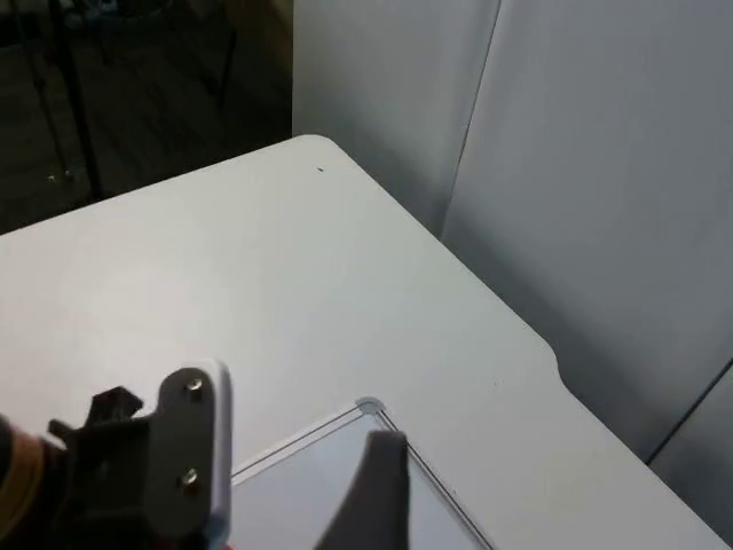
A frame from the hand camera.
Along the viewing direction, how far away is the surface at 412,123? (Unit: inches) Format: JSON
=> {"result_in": 37.4}
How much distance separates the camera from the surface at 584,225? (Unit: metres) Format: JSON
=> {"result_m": 0.765}
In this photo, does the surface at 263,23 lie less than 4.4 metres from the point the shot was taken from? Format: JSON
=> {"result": true}
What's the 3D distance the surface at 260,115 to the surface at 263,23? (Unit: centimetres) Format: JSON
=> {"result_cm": 58.6}
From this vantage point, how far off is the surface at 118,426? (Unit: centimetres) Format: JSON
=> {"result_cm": 30.7}
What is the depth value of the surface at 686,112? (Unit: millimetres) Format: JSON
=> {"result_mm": 615}
